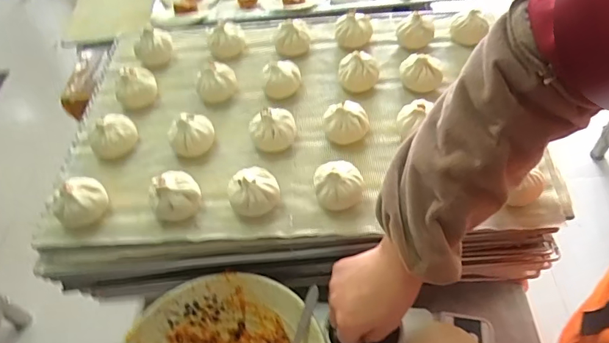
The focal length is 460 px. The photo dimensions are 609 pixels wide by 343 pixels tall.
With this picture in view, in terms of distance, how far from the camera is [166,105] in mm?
643

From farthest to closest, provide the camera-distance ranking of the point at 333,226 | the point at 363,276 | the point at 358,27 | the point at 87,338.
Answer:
the point at 87,338
the point at 358,27
the point at 333,226
the point at 363,276

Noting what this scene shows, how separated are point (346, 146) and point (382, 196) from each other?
6.26 inches

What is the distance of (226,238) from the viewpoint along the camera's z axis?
20.04 inches

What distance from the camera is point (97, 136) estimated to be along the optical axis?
0.566 m

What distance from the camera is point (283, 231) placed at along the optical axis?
498 millimetres

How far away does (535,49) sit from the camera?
12.50 inches

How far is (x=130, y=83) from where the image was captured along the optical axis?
24.17 inches

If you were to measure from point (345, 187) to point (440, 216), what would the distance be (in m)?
0.133

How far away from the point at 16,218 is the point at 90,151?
1.186 meters

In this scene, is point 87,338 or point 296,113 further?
point 87,338

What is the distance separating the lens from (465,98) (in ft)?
1.168

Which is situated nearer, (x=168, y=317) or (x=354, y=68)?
(x=168, y=317)

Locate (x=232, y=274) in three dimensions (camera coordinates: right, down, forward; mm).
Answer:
(-82, 119, 530)

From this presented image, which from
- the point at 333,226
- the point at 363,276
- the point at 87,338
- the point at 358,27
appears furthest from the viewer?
the point at 87,338

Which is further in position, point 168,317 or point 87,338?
point 87,338

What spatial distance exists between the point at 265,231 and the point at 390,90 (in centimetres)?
26.4

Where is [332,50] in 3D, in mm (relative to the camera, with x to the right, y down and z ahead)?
(43, -180, 681)

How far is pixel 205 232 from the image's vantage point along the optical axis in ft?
1.671

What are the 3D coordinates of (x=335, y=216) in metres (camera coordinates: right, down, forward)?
(0.035, 0.050, 0.501)

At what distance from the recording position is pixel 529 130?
344mm

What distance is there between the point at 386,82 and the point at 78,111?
579 mm

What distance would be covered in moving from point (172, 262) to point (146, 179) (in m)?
0.109
